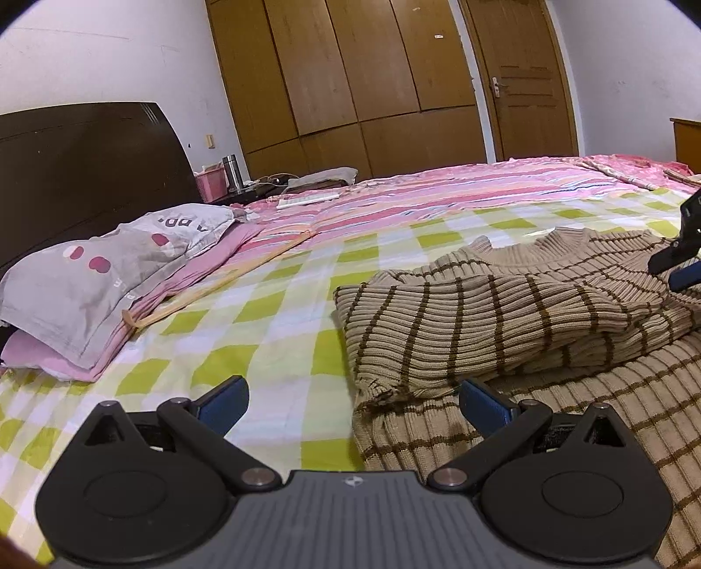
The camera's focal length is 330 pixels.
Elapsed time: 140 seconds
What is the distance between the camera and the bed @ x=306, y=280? Looks like 0.399 m.
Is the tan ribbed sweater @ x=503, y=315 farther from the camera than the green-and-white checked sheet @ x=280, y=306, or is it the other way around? The green-and-white checked sheet, by depth.
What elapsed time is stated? The stated elapsed time is 140 seconds.
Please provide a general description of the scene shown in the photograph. A tan ribbed garment with dark brown lines lies partly folded in front of a black gripper with blue-tipped fingers. Behind it are patterned bedding, a pale pillow with printed spots and a dark headboard. Brown wooden panels and a door stand at the back of the room.
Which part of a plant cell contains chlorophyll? Chlorophyll is contained in the chloroplasts.
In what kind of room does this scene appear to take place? The scene appears to take place in a bedroom.
